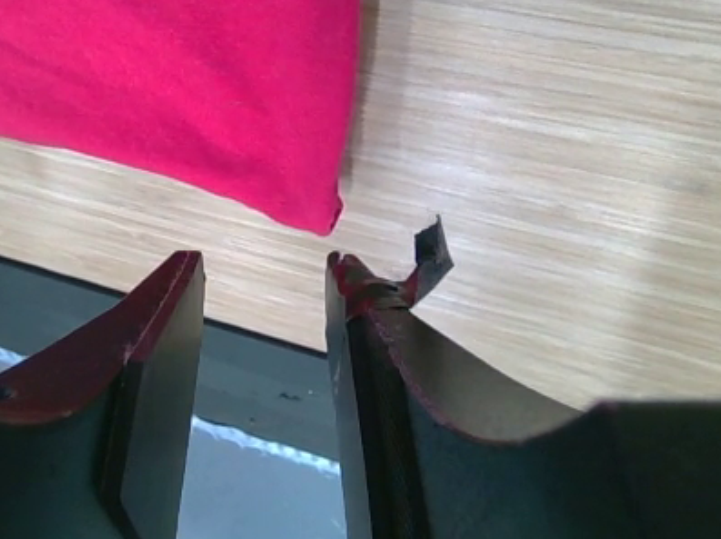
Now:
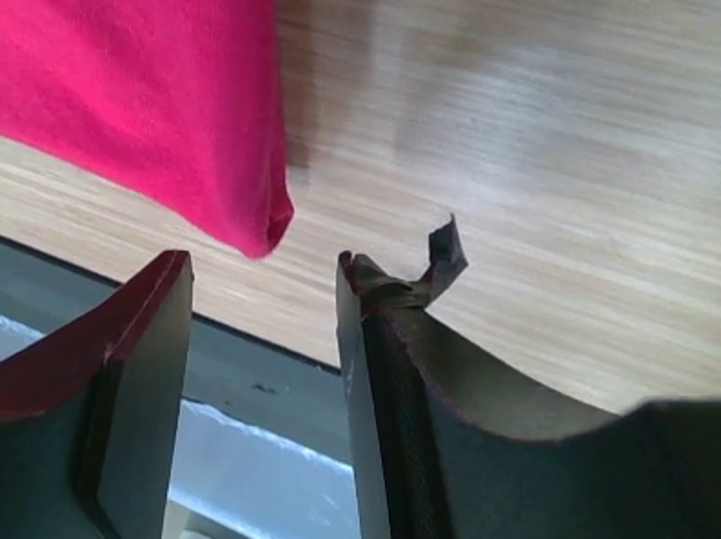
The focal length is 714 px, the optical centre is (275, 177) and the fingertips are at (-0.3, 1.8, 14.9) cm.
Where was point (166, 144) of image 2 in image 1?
[260, 156]
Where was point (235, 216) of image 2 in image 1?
[311, 207]
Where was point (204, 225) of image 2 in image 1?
[285, 219]
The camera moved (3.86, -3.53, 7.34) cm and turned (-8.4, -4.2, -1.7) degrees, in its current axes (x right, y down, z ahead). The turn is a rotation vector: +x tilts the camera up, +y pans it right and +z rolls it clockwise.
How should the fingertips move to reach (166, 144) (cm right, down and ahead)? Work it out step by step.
In image 1: (260, 156)
Lens distortion: small
With the camera's turn undone = (260, 156) rotated by (8.4, 4.2, 1.7) degrees = (315, 50)
Disparity in x = 315 - 166 = 149 px
Pixels from centre = 315 - 275 = 40 px
Depth = (focal length * move right - pixels from centre * move ahead) / disparity = (714 * 3.86 - 40 * 7.34) / 149 = (2756.04 - 293.6) / 149 = 2462.44 / 149 = 16.5 cm
Right of the camera = (x - centre x) * depth / focal length = (166 - 275) * 16.5 / 714 = -2.5 cm
Down from the camera = (y - centre y) * depth / focal length = (144 - 177) * 16.5 / 714 = -0.8 cm
Offset = (right, down, depth) - fingertips = (-2.5, -0.8, 16.5) - (-0.3, 1.8, 14.9) = (-2.2, -2.6, 1.6) cm
If I closed now, would that point be between the fingertips? no
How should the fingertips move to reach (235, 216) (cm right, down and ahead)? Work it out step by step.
In image 1: (311, 207)
Lens distortion: small
With the camera's turn undone = (311, 207) rotated by (8.4, 4.2, 1.7) degrees = (365, 104)
Disparity in x = 365 - 235 = 130 px
Pixels from centre = 365 - 275 = 90 px
Depth = (focal length * move right - pixels from centre * move ahead) / disparity = (714 * 3.86 - 90 * 7.34) / 130 = (2756.04 - 660.6) / 130 = 2095.44 / 130 = 16.1 cm
Right of the camera = (x - centre x) * depth / focal length = (235 - 275) * 16.1 / 714 = -0.9 cm
Down from the camera = (y - centre y) * depth / focal length = (216 - 177) * 16.1 / 714 = 0.9 cm
Offset = (right, down, depth) - fingertips = (-0.9, 0.9, 16.1) - (-0.3, 1.8, 14.9) = (-0.6, -0.9, 1.2) cm
If I closed now, would that point be between the fingertips? maybe
